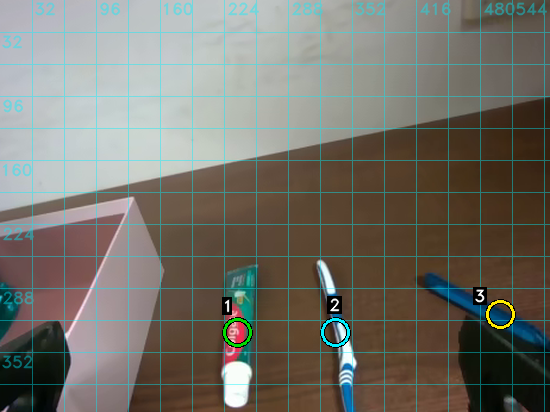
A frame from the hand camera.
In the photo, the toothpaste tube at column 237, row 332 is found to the left of the gripper.
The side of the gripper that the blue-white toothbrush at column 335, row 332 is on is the right.
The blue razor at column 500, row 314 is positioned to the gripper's right.
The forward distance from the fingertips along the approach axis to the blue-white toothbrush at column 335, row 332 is 15.7 cm.
